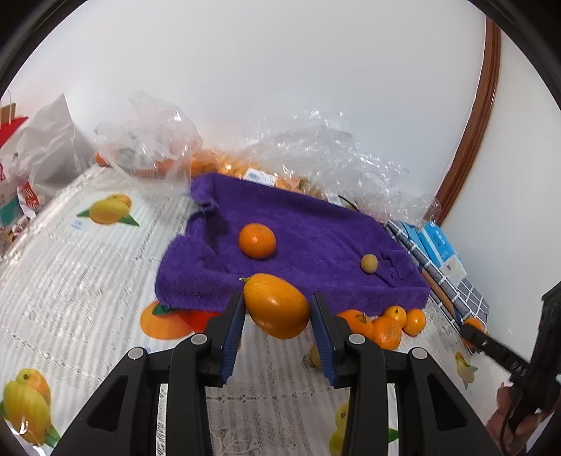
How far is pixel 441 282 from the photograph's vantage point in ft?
0.99

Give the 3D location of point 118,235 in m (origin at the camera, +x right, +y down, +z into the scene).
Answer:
(-0.170, -0.009, 0.185)

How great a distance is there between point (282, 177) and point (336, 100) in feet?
0.79

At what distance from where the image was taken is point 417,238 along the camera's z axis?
444mm

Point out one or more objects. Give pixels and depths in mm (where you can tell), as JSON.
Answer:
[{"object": "purple towel", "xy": [315, 246], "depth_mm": 307}, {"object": "desk", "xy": [70, 267]}, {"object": "small yellowish fruit", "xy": [369, 263], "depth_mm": 288}]

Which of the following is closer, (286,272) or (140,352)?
(140,352)

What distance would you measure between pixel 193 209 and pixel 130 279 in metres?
0.14

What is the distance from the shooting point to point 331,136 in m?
0.45

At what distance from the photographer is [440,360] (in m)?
0.20

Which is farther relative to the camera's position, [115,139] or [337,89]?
[337,89]

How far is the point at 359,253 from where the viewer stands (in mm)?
334

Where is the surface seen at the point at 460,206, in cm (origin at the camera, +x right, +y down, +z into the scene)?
(64.9, -13.3, 55.0)

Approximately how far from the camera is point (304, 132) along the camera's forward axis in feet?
1.42

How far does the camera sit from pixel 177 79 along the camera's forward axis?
316mm

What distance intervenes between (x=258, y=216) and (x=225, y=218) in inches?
2.21

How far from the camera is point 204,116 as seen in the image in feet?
1.25

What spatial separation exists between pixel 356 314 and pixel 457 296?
26.9 centimetres

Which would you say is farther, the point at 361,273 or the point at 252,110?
the point at 252,110
